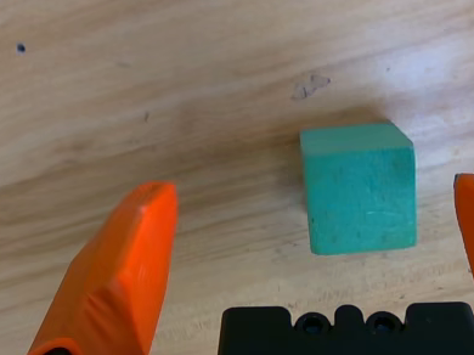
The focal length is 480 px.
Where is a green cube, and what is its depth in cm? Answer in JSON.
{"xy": [360, 185], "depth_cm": 17.3}
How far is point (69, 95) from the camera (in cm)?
20.4
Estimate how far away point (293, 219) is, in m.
0.221
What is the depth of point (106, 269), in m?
0.097
